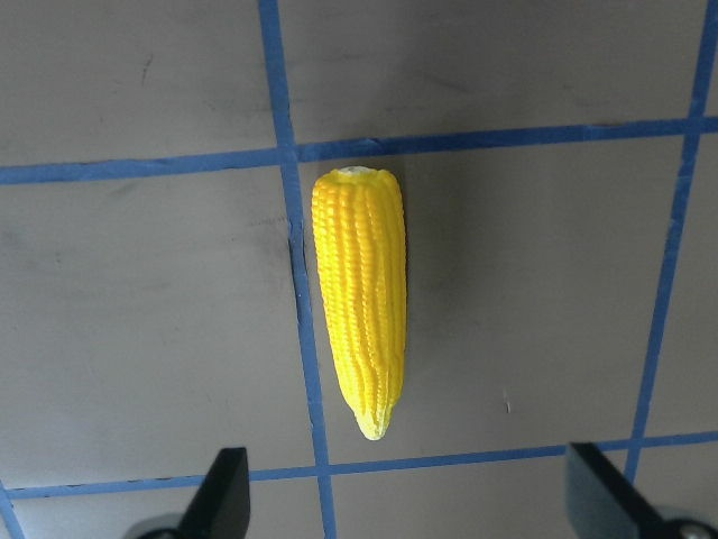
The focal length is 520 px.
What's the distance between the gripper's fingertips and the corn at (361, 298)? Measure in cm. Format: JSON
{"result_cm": 13.2}

